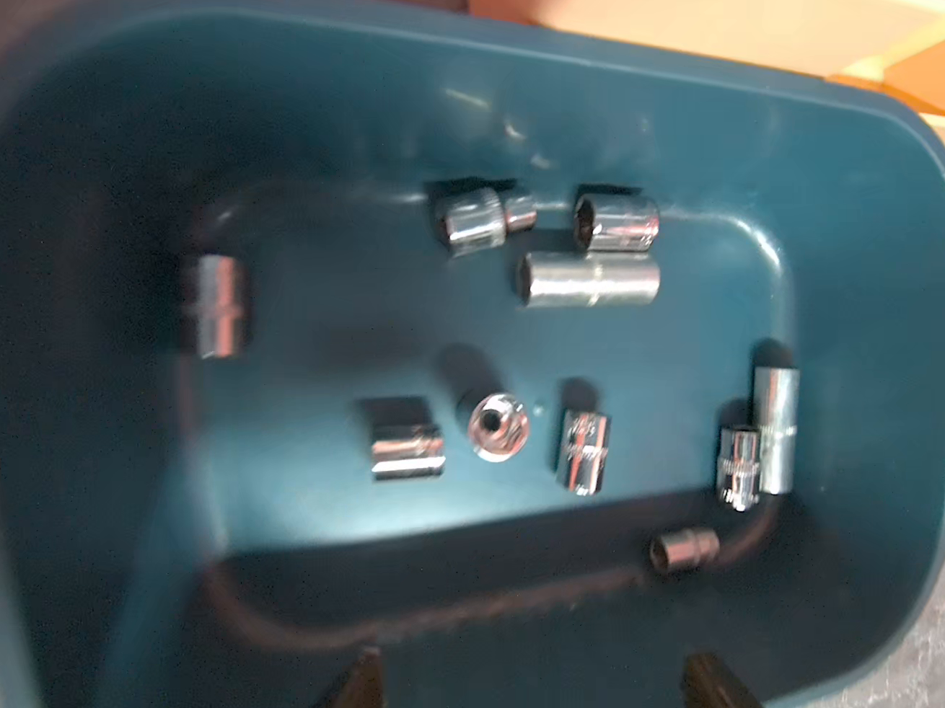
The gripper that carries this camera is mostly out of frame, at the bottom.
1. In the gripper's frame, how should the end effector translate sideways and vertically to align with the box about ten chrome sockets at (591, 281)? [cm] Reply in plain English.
To center the box about ten chrome sockets at (591, 281) on the tool axis, the gripper moves 2.0 cm to the right and 4.8 cm up.
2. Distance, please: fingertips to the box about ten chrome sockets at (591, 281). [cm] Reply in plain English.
Measured at the fingertips, my distance to the box about ten chrome sockets at (591, 281) is 11.4 cm.
